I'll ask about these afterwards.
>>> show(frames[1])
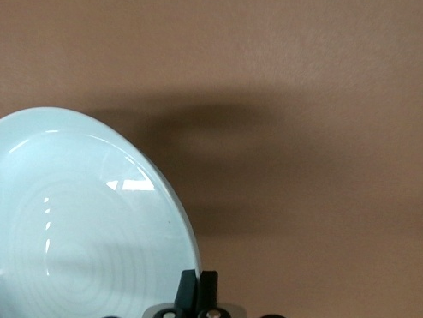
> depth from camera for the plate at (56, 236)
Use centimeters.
19.6cm
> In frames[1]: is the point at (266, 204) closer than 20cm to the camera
no
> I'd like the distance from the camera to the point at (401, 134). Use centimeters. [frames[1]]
24.5cm
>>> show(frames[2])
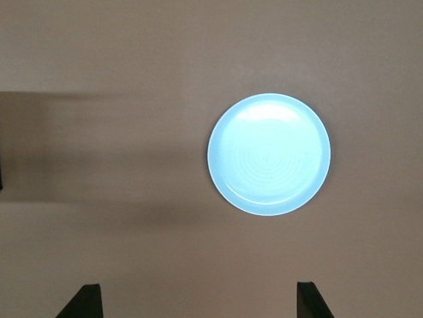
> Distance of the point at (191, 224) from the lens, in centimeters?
52.9cm
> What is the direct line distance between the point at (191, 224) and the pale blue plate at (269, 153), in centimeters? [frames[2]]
16.7cm
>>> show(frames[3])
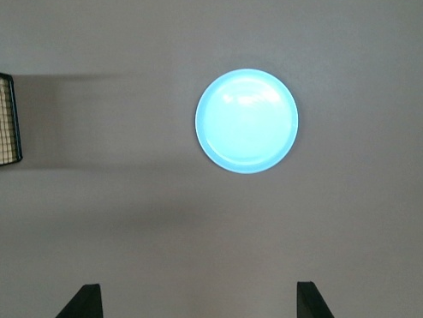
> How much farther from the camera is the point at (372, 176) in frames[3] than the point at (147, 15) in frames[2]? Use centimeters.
12.2cm
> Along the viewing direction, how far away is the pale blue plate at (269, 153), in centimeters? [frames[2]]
50.8cm
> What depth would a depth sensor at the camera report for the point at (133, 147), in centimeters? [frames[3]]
62.1cm
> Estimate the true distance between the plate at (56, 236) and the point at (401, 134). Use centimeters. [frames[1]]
24.8cm
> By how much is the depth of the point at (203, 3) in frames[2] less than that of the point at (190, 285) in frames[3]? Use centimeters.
16.8cm
